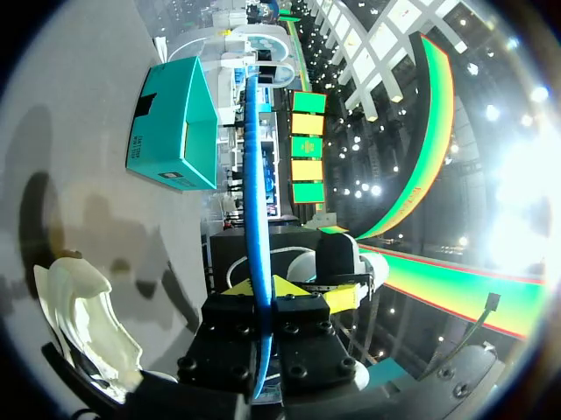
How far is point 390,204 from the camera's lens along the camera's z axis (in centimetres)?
454.8

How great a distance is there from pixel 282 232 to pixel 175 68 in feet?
6.957

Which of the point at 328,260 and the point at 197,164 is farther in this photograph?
the point at 197,164

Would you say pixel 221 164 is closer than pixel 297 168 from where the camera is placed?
Yes

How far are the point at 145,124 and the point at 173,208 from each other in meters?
0.341

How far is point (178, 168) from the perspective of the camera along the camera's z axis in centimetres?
36.4

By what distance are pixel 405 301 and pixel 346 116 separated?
6.640m

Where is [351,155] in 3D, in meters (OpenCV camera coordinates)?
(2.804, -1.985, 6.191)

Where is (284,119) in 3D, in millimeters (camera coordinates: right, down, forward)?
(415, -3742, 7069)

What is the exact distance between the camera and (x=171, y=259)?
524mm

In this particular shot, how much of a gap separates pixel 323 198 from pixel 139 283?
301.92 inches

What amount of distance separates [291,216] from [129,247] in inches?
282.60

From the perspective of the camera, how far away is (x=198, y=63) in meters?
0.343

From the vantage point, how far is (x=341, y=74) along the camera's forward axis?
5.472 meters

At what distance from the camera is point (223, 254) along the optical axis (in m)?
2.235

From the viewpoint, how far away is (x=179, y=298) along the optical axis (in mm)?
529

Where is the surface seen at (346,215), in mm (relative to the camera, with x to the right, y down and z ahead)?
(2662, 231, 6489)

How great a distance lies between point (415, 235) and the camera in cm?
381.8

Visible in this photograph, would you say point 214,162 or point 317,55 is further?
point 317,55

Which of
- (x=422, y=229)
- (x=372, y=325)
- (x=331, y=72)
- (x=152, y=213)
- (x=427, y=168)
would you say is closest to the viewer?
(x=152, y=213)

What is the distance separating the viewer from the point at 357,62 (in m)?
4.509

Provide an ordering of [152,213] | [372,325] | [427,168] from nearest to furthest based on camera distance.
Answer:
[152,213] → [427,168] → [372,325]

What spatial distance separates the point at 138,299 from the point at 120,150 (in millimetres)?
325
